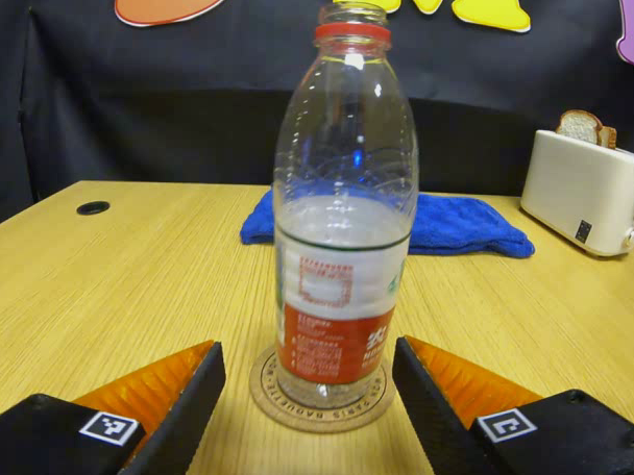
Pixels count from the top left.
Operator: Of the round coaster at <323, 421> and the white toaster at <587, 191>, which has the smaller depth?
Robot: the round coaster
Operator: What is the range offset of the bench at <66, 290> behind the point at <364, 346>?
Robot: 10.3 centimeters
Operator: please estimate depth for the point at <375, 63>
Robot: 10.5 centimeters
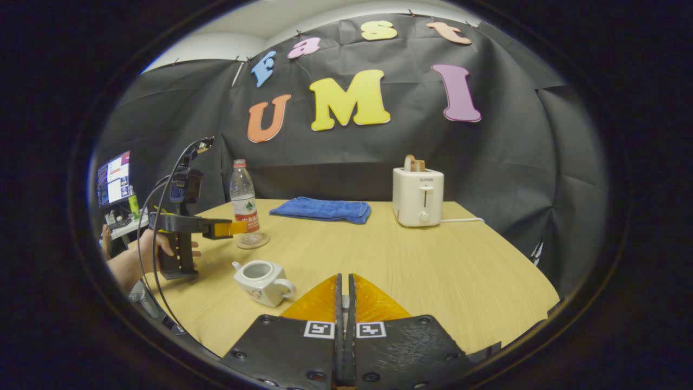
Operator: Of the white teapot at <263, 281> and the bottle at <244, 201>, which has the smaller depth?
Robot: the white teapot
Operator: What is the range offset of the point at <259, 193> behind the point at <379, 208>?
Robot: 26.3 centimeters
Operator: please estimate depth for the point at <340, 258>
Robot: 32.3 centimeters
